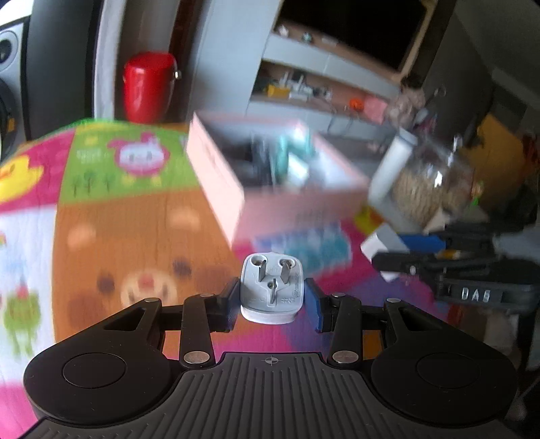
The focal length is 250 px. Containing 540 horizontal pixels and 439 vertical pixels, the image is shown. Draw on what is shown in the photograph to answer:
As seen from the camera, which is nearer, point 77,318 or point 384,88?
point 77,318

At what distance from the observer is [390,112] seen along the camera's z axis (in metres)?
2.398

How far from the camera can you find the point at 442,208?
51.2 centimetres

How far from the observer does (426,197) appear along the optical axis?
0.628 meters

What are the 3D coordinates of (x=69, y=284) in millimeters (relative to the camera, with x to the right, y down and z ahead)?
(-183, 56, 170)

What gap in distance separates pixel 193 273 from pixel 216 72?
1625 mm

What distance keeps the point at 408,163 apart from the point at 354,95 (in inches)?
85.21

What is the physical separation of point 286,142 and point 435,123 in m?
4.036

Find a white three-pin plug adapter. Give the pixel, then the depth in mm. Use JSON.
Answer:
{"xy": [270, 289], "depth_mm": 131}

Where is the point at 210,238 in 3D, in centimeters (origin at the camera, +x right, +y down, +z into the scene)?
(-6.5, 1.7, 26.6)

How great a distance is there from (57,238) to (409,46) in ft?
10.416

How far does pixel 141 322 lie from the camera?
0.236 feet

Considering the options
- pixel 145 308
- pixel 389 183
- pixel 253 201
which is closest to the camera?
pixel 145 308

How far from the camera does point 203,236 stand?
266 mm

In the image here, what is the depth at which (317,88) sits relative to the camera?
2.199 meters

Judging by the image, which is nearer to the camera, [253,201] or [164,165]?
[253,201]

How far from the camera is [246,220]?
0.823 feet

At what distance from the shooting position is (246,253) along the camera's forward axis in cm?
26.7
